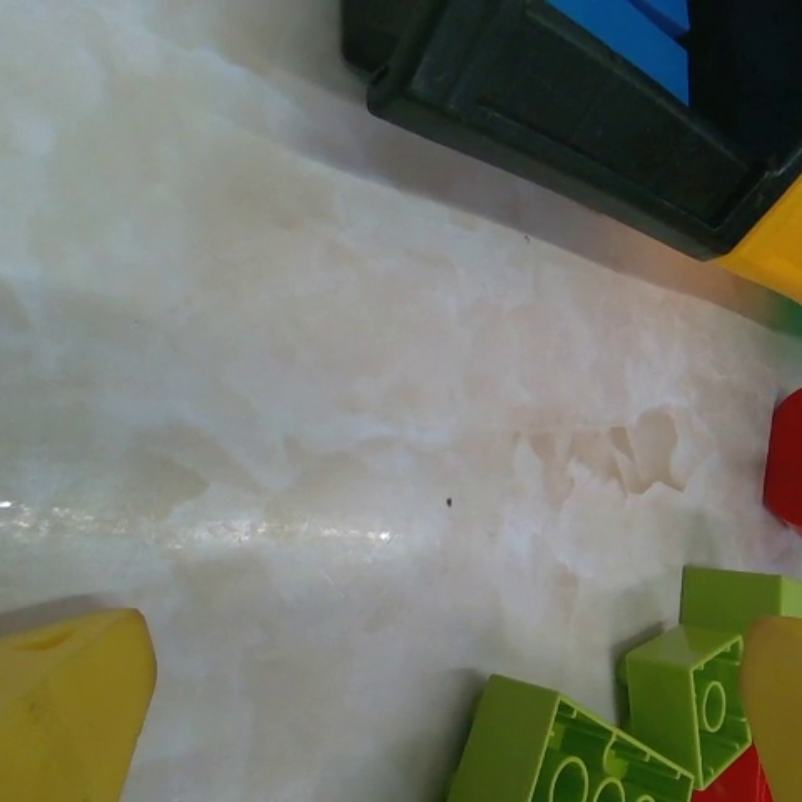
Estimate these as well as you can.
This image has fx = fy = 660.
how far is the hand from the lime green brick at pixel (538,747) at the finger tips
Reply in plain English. Distance from the fingertips to the lime green brick at pixel (538,747): 5.0 centimeters.
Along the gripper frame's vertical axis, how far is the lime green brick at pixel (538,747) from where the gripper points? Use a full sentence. Move 4.3 centimeters down.
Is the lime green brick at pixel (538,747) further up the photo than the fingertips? No.
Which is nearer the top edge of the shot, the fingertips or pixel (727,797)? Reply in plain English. The fingertips are closer to the top edge than pixel (727,797).
